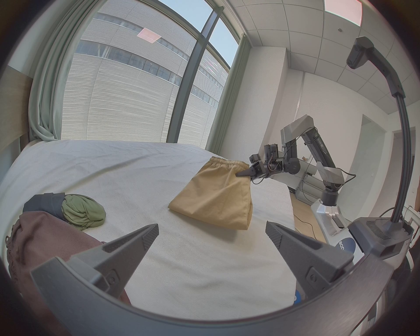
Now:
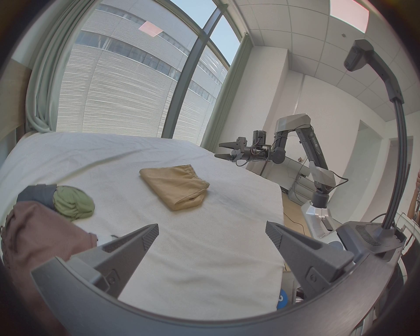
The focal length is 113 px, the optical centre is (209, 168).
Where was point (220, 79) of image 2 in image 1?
[220, 81]
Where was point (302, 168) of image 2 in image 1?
[308, 167]
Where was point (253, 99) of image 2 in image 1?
[255, 100]
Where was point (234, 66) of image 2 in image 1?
[234, 68]
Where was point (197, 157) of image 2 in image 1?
[203, 160]
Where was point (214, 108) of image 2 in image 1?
[217, 111]
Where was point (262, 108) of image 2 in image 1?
[264, 108]
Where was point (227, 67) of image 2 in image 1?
[227, 69]
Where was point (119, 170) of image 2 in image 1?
[128, 177]
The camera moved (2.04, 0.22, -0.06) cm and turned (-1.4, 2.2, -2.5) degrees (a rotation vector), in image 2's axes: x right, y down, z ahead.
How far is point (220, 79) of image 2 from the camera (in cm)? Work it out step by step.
Same point in image 1: (220, 81)
Lens distortion: too large to triangulate
Depth ≈ 179.7 cm
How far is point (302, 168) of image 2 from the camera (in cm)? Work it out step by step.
Same point in image 1: (308, 167)
Lens distortion: too large to triangulate
Depth ≈ 194.6 cm
